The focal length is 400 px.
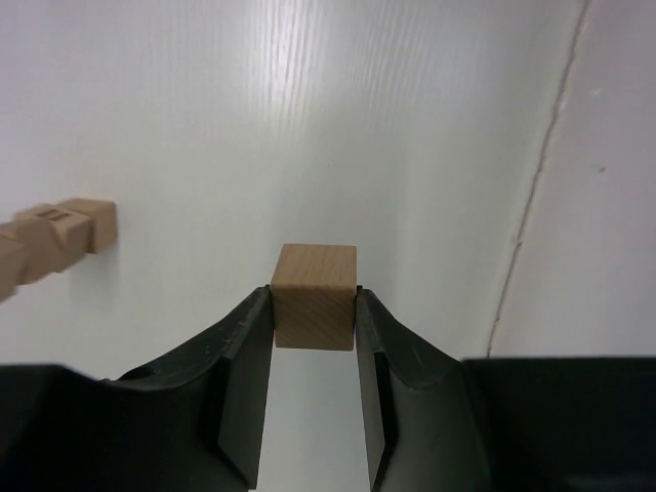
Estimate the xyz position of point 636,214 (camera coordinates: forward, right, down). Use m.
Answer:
(0.294, 0.225, -0.023)

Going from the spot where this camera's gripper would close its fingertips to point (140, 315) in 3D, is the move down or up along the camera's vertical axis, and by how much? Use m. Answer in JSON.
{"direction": "down", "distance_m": 0.035}

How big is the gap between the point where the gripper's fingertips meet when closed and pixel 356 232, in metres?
0.151

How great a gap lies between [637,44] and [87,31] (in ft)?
1.142

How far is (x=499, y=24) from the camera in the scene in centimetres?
25.3

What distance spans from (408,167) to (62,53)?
23.4 centimetres

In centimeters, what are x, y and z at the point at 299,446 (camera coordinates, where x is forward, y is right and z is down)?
(35.7, -2.9, 17.9)

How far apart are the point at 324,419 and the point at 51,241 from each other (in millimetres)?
249

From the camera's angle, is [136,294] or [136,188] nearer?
[136,188]

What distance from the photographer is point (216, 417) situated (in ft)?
0.240

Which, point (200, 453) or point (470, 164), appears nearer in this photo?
point (200, 453)

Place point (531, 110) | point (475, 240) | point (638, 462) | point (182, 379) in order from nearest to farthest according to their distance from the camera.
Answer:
point (638, 462)
point (182, 379)
point (531, 110)
point (475, 240)

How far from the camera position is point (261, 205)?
11.24 inches

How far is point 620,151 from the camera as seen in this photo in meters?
0.279

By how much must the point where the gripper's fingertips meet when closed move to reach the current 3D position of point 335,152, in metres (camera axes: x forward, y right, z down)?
(0.127, 0.009, -0.083)

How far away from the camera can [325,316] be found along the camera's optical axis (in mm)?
142

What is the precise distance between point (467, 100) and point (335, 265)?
18.4 centimetres

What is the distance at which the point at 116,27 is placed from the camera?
9.67 inches

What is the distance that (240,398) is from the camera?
0.300 ft

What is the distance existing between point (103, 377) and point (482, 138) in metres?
0.347

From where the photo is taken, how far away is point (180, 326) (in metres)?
0.314

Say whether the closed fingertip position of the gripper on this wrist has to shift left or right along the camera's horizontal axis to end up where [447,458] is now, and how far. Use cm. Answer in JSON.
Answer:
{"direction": "right", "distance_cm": 2.0}

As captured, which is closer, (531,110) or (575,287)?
(531,110)

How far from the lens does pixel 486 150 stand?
0.916 ft

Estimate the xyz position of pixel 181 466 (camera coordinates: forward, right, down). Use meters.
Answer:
(0.063, -0.024, 0.035)

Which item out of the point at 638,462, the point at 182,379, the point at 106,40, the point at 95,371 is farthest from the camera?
the point at 95,371

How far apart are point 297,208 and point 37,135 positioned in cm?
17.9
